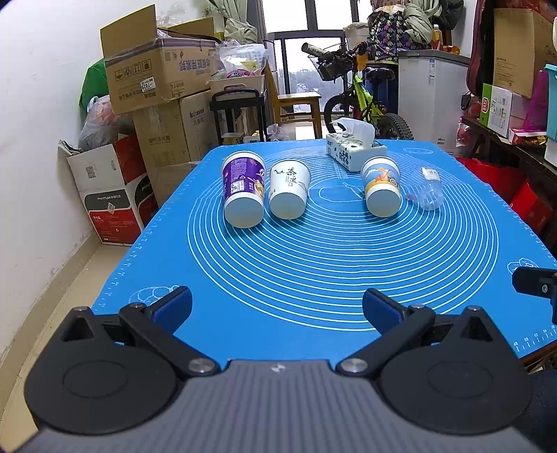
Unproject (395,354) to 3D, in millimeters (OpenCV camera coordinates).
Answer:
(35, 38, 65)

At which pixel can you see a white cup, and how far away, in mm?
(289, 190), 359 mm

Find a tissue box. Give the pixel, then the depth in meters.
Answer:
(355, 155), 0.488 meters

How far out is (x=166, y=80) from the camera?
2.255 ft

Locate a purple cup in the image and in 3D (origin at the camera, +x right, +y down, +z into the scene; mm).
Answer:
[243, 190], at (-50, -50, 355)

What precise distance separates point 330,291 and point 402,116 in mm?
1917

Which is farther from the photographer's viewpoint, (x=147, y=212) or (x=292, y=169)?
(x=147, y=212)

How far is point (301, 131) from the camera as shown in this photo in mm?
2476

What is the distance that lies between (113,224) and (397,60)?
2175 millimetres

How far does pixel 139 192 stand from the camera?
39.52 inches

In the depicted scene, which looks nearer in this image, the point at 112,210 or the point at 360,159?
the point at 360,159

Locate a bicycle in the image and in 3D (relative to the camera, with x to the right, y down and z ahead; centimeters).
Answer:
[359,94], at (45.8, -76.1, 131.1)

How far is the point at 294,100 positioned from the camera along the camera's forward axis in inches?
72.13

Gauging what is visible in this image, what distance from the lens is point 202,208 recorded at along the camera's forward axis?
1.441 ft

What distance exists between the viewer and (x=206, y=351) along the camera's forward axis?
0.709 feet

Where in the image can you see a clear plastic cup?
(429, 190)

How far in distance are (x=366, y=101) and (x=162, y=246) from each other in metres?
1.29

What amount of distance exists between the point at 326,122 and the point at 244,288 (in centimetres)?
179.1

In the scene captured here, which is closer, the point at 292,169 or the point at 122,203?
the point at 292,169

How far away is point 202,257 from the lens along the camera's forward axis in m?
0.33

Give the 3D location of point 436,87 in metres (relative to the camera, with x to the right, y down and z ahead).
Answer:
(0.894, -0.793, 1.130)

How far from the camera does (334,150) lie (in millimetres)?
562

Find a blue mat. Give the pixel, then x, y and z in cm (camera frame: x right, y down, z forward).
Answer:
[313,279], at (3.8, 5.8, 28.4)
